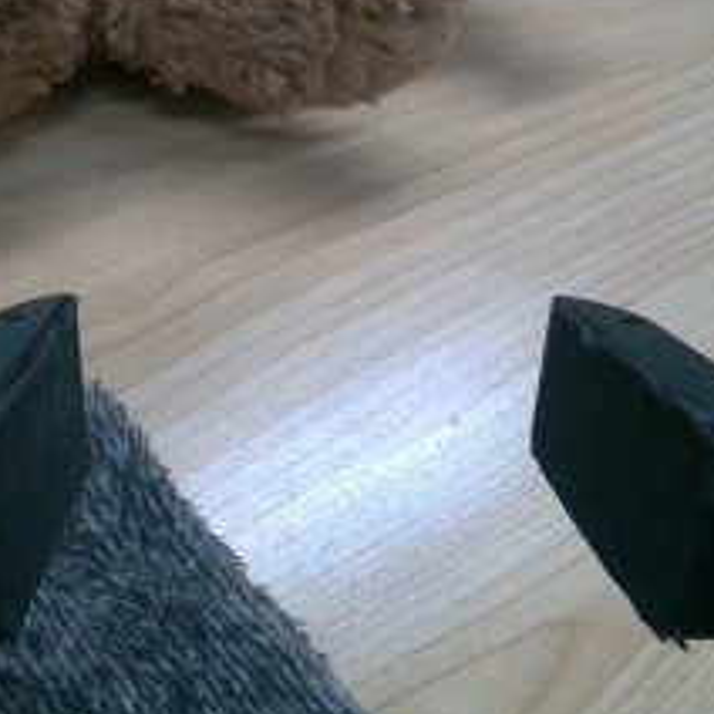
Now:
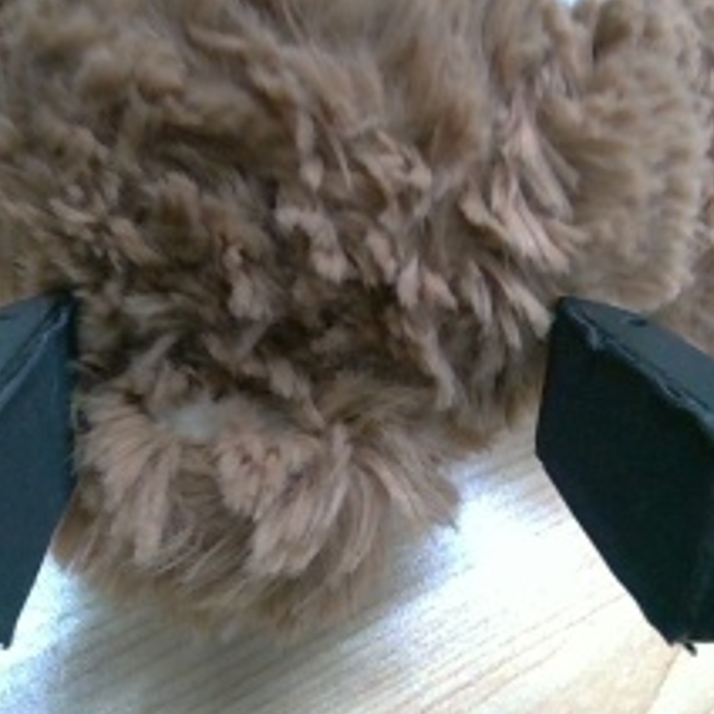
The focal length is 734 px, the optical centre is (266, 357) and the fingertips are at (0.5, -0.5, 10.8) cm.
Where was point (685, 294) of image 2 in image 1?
[147, 20]
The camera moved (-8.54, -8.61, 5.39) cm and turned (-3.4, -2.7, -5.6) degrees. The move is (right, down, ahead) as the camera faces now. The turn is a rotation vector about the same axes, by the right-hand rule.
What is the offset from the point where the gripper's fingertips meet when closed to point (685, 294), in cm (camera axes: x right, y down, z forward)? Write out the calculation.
In image 1: (147, 20)
Lens distortion: small
With the camera's turn undone = (147, 20) rotated by (3.4, 2.7, 5.6) degrees = (216, -41)
Shift in x = 216 - 685 = -469 px
Pixels from centre = 216 - 266 = -50 px
Depth = (focal length · move right - pixels from centre · move ahead) / shift = (734 · (-8.54) - (-50) · 5.39) / (-469) = (-6268.36 - (-269.5)) / (-469) = -5998.86 / (-469) = 12.8 cm
Right of the camera = (x - centre x) · depth / focal length = (685 - 266) · 12.8 / 734 = 7.3 cm
Down from the camera = (y - centre y) · depth / focal length = (294 - 357) · 12.8 / 734 = -1.1 cm
From the fingertips = (right, down, depth) - fingertips = (7.3, -1.1, 12.8) - (0.5, -0.5, 10.8) = (6.8, -0.6, 2.0) cm
Between the fingers? no
